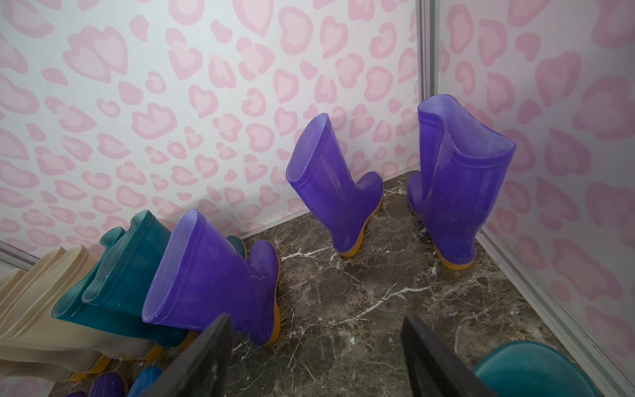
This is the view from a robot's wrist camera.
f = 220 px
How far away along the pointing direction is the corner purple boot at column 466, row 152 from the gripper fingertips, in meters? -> 0.184
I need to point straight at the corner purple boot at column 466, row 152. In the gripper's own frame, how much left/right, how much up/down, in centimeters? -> right 16.8, up 2.1
